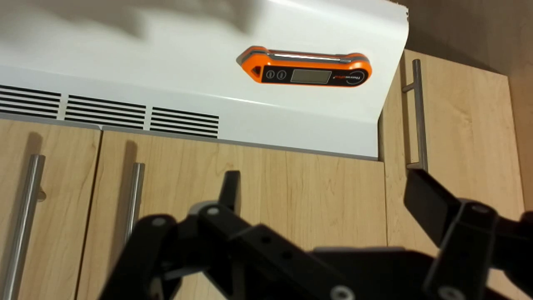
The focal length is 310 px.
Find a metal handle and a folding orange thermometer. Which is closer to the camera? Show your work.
Metal handle: at (32, 183), depth ≈ 28.6 cm
Folding orange thermometer: at (272, 66), depth ≈ 34.1 cm
Compare the depths: 28.6 < 34.1
Closer to the camera: metal handle
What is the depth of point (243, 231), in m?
0.096
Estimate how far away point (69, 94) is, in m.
0.348
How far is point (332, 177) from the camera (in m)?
0.431
